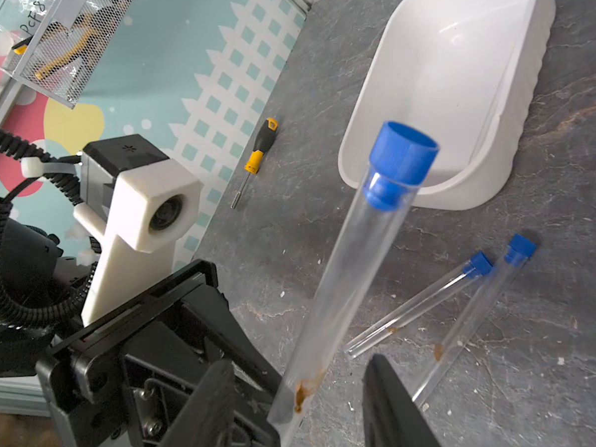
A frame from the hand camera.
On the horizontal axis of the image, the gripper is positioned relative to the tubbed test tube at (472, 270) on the left.
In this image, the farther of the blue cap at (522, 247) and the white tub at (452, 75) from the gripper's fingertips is the white tub.
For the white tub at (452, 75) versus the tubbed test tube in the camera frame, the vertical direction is up.
